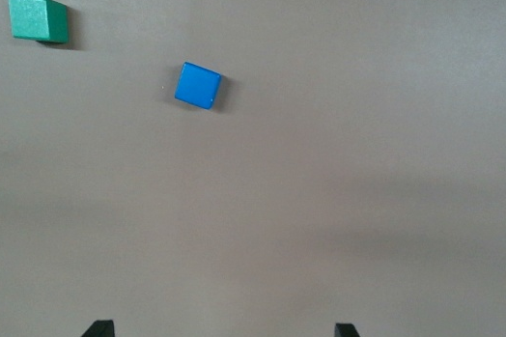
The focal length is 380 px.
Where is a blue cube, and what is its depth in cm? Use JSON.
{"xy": [198, 86], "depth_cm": 49.4}
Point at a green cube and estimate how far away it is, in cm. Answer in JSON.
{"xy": [37, 18], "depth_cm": 46.9}
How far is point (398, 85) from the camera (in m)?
0.542
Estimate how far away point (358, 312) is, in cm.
65.7
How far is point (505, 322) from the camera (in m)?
0.661
